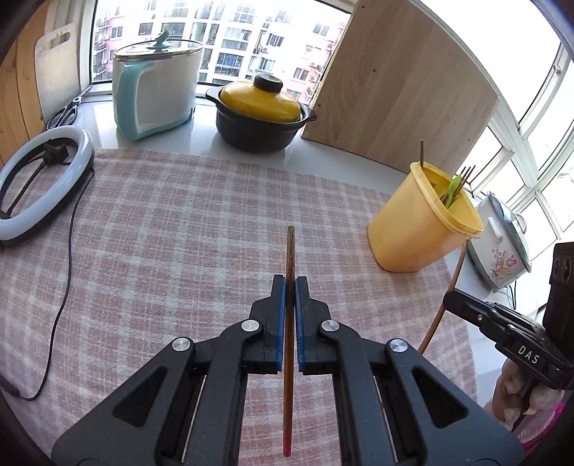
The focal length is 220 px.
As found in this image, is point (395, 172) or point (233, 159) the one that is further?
point (395, 172)

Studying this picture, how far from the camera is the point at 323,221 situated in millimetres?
324

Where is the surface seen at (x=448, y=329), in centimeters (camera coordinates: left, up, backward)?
(-28.2, -18.0, -27.9)

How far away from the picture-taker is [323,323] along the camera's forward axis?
0.259ft

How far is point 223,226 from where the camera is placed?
26.2 cm

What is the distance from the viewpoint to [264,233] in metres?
0.276

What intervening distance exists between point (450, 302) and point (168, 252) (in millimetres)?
278

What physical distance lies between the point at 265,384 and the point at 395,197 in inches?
11.11

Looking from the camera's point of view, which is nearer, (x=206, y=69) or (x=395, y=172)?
(x=206, y=69)

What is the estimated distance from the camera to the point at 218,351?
0.064 meters

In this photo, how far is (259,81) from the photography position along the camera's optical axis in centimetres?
29.9

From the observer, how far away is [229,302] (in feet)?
0.695

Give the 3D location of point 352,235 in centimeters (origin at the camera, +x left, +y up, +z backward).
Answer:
(-9.8, -1.3, -32.8)

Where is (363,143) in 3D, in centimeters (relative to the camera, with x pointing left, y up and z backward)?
(-18.0, 19.9, -47.9)

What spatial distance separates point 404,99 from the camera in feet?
1.284

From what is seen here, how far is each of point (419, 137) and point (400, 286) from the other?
407 mm

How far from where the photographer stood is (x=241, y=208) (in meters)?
0.287

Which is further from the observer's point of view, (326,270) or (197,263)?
(326,270)

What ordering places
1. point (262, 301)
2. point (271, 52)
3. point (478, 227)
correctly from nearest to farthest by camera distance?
1. point (262, 301)
2. point (478, 227)
3. point (271, 52)

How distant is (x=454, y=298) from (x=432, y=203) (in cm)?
11.6

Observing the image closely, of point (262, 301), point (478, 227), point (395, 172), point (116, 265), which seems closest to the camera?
point (262, 301)

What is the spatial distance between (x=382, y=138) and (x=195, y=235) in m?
0.466

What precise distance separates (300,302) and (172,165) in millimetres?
290
